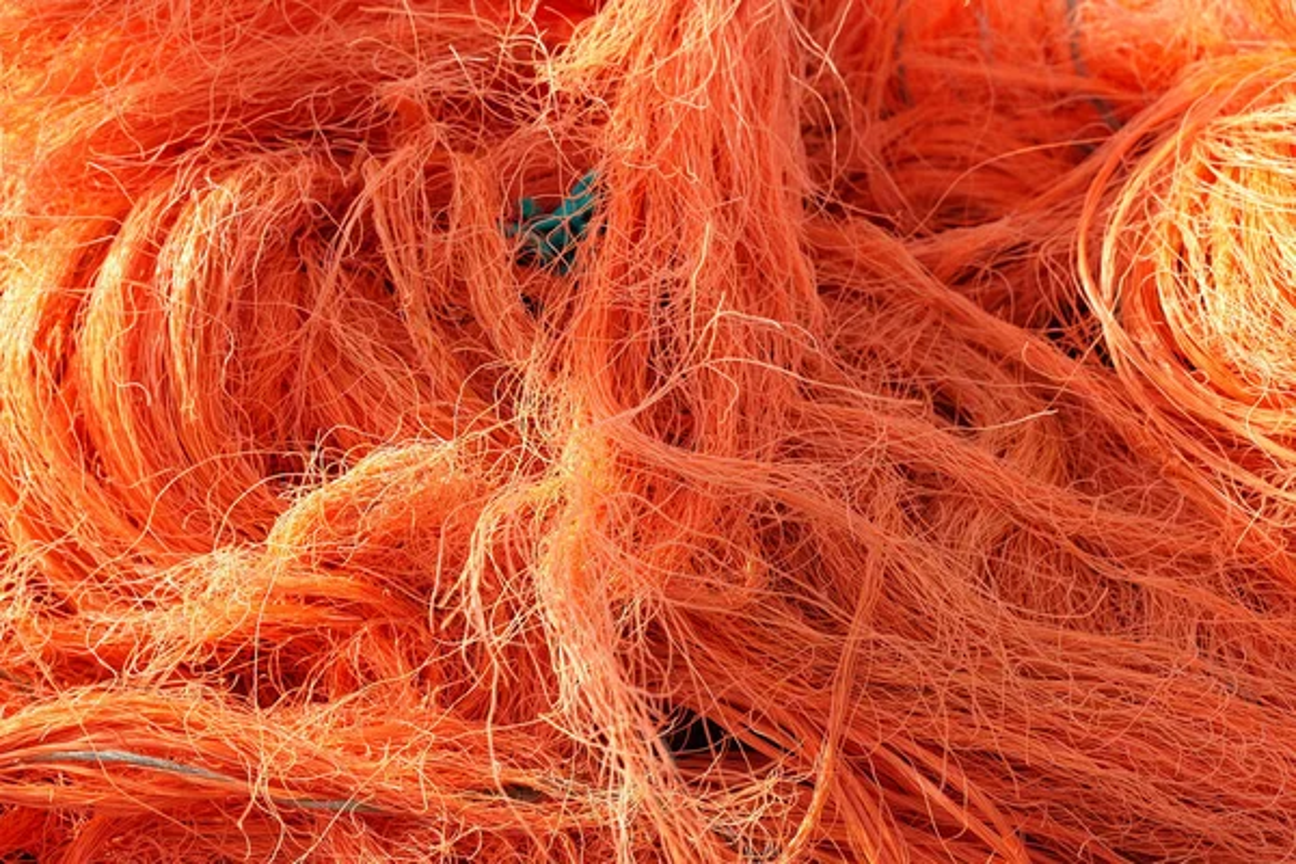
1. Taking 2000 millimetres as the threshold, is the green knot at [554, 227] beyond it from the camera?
No.
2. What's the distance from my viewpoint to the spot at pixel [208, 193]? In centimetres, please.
103.2 centimetres.
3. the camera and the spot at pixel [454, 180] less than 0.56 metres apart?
No.
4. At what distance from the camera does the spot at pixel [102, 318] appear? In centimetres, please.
100.2 centimetres.
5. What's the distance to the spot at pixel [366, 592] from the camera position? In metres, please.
0.972 metres.
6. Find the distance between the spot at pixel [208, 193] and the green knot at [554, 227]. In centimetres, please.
16.7 centimetres.
